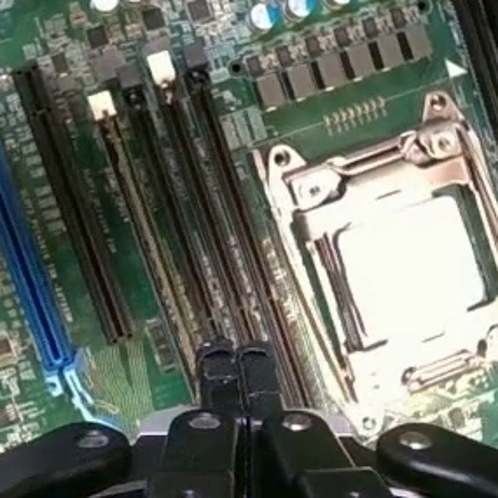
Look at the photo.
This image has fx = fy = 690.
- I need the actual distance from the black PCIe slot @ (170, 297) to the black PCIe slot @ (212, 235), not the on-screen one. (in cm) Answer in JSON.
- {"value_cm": 2.4}
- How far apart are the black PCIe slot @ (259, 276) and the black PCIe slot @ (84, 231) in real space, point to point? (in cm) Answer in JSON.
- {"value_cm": 5.8}
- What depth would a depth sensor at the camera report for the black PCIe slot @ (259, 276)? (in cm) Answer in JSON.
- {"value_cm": 22.2}
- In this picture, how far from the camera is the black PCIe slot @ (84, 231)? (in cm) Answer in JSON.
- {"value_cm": 20.9}
